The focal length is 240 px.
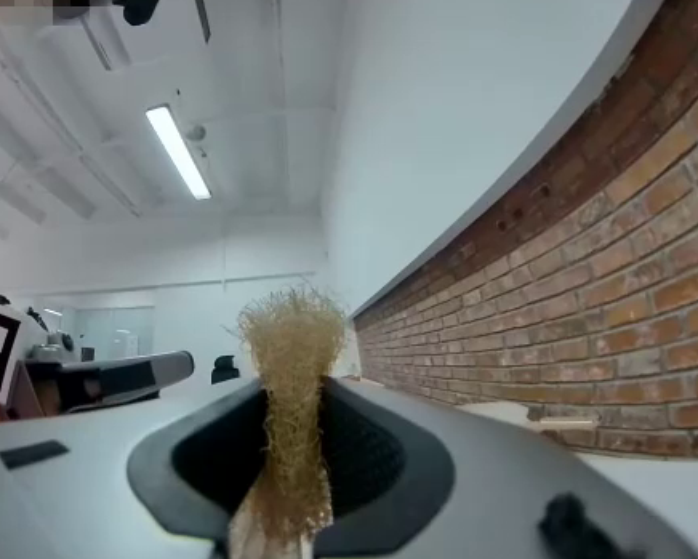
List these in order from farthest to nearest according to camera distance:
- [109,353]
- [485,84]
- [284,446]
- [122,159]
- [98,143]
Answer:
1. [109,353]
2. [122,159]
3. [98,143]
4. [485,84]
5. [284,446]

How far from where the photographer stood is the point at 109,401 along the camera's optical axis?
0.105 metres

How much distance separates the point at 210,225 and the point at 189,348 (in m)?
1.751

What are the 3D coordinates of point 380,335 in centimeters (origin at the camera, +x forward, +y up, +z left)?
(207.0, -47.2, -26.9)

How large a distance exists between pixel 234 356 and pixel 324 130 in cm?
269.6

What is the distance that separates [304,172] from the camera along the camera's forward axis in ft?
8.906

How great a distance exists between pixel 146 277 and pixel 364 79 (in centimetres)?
344.4

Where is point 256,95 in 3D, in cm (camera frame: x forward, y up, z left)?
(177.4, 172.8, 78.6)

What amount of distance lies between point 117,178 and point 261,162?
205.3 cm

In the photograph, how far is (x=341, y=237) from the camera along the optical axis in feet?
7.894

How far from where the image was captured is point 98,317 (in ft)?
7.652

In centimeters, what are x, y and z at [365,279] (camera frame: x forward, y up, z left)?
(180.7, -0.1, -12.5)

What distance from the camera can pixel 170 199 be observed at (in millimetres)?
2827

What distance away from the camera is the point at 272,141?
2.267m

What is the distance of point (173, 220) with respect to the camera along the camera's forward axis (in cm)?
292.2

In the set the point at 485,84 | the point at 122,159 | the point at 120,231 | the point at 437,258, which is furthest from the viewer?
the point at 120,231

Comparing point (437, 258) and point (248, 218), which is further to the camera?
point (248, 218)

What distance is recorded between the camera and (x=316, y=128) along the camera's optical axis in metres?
2.127

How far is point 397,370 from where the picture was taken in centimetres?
174.5

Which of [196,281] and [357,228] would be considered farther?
[196,281]

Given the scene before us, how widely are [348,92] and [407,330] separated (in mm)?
1714

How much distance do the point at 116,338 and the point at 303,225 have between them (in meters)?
3.179

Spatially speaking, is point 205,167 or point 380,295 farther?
point 205,167
